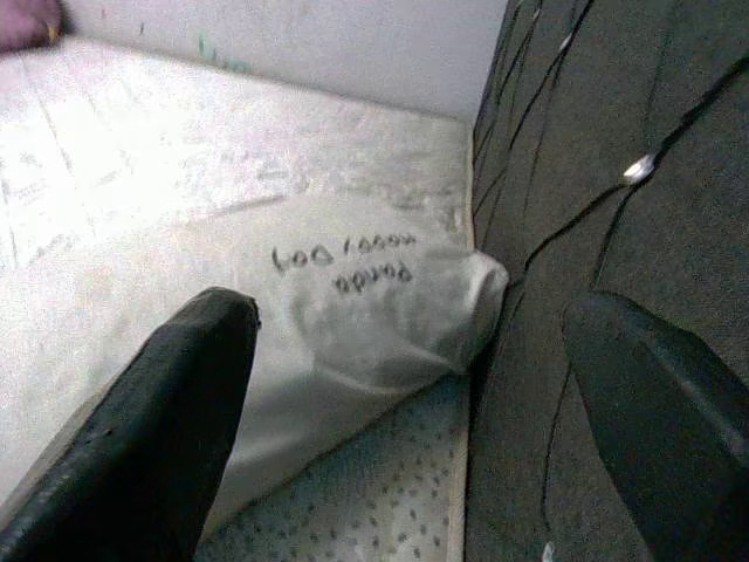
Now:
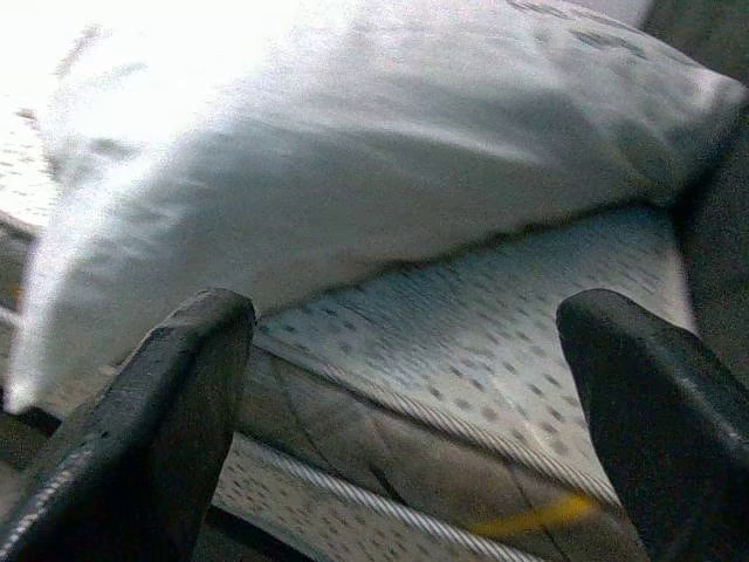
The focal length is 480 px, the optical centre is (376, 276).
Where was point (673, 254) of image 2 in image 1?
[464, 432]
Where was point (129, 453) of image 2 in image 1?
on the gripper
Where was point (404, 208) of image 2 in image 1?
hidden
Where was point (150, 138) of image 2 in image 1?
out of view
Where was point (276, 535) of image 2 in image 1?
out of view
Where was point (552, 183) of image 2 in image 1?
[322, 435]
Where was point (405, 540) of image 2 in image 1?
out of view
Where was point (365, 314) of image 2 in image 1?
out of view
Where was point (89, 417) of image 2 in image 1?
on the gripper
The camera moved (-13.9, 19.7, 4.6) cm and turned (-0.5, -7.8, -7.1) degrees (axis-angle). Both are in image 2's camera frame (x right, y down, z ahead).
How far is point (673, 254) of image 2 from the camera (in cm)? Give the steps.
Match in image 1: (464, 432)
Lens distortion: small
With the camera's turn undone = (464, 432) rotated by (0.5, 7.8, 7.1) degrees = (513, 446)
Shift in y = 446 - 254 = 192 px
Pixels from centre = 446 - 276 = 170 px
Depth = (focal length * move down - pixels from centre * move ahead) / shift = (480 * 19.7 - 170 * 4.6) / 192 = (9456 - 782) / 192 = 8674 / 192 = 45.2 cm
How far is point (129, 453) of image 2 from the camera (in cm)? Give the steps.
Match in image 1: it moves with the camera, so can't triangulate
Estimated depth ~ 5.5 cm
